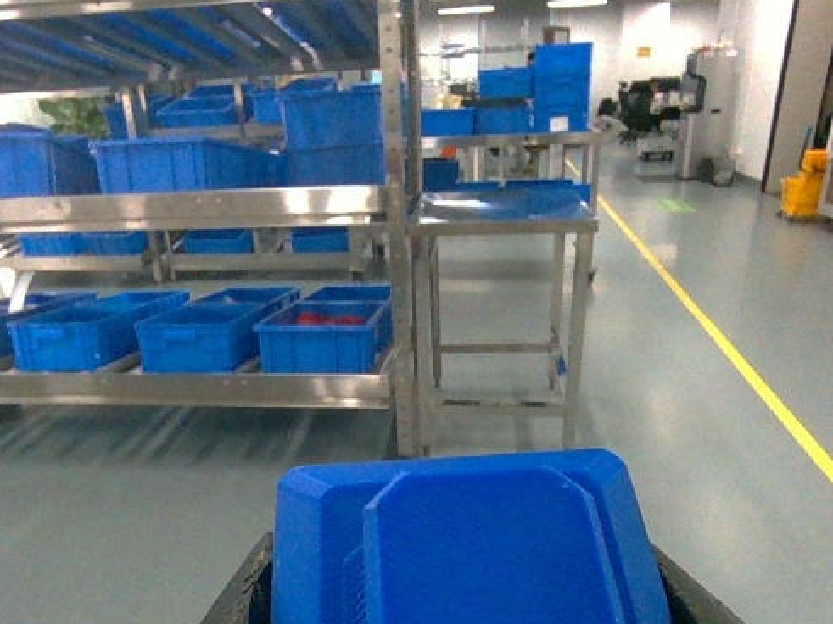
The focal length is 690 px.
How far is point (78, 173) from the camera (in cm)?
207.4
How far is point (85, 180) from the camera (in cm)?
211.2
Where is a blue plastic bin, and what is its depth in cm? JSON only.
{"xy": [0, 163], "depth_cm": 190.0}
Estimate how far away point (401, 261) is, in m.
1.959
